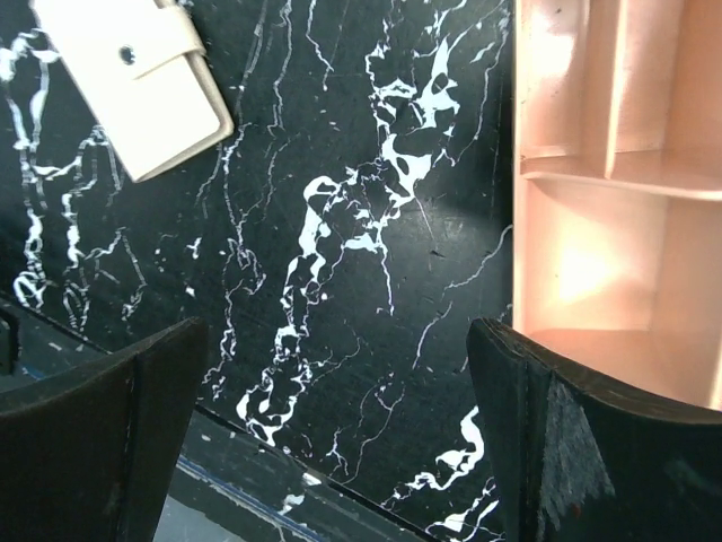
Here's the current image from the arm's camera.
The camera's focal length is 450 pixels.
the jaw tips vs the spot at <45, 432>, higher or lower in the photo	higher
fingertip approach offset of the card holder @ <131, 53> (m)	0.152
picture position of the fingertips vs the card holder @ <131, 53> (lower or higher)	lower
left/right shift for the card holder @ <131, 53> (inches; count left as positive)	+4.3
